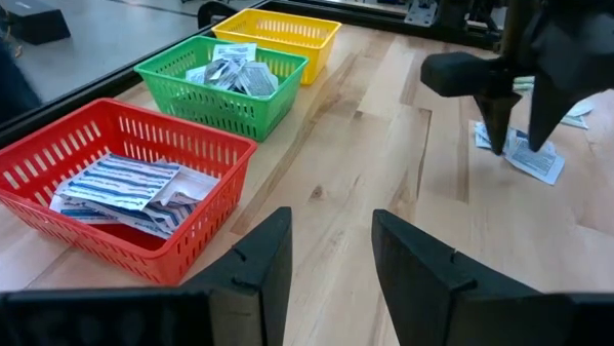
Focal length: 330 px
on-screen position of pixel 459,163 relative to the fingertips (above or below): above
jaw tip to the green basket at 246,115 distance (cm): 23.0
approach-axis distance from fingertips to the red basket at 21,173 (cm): 11.8
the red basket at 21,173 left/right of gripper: left
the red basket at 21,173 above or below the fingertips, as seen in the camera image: above
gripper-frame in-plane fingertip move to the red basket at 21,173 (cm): 21.1 to the left, then 2.9 down
